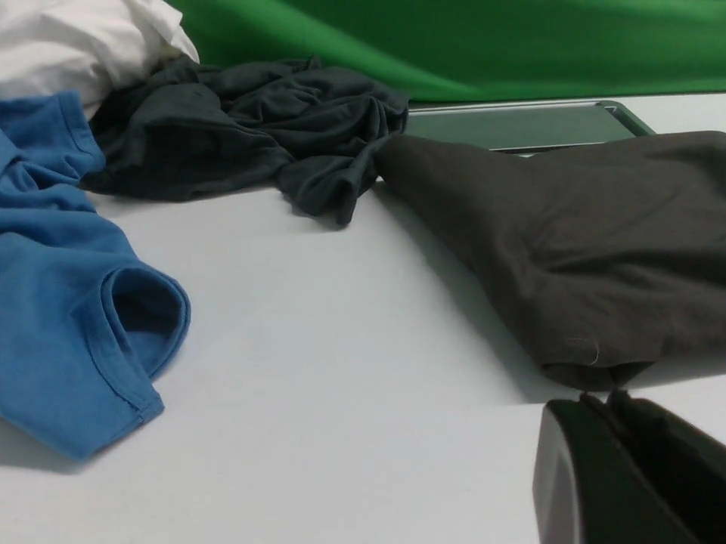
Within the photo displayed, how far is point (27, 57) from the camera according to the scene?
1.519 feet

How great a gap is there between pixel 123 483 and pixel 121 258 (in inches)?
4.42

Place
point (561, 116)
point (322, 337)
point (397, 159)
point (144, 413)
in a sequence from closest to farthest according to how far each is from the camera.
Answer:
point (144, 413) < point (322, 337) < point (397, 159) < point (561, 116)

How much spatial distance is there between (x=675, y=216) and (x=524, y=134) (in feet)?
0.65

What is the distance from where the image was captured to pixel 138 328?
361 millimetres

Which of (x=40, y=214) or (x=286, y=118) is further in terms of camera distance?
(x=286, y=118)

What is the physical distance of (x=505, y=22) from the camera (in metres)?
0.62

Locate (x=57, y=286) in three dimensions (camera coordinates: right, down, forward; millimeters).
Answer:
(-149, 7, 330)

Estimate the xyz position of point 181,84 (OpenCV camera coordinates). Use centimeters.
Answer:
(-13.8, -14.2, 51.6)

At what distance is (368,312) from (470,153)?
0.489 ft

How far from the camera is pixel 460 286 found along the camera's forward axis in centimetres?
40.8

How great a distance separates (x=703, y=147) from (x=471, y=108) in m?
0.21

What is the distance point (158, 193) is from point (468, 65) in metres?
0.31

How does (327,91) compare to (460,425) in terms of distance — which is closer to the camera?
(460,425)

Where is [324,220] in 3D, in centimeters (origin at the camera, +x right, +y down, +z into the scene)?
(-2.7, -3.6, 47.3)

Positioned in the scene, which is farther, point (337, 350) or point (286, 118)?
point (286, 118)

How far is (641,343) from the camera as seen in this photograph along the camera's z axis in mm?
326

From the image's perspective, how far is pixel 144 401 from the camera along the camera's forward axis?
311 millimetres

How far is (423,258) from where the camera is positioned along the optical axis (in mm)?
435

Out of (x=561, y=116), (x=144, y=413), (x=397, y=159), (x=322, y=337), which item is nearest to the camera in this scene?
(x=144, y=413)

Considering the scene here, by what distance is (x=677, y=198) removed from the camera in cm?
44.1

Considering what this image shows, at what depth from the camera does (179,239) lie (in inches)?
17.83

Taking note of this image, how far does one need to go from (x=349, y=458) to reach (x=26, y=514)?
13.5 centimetres
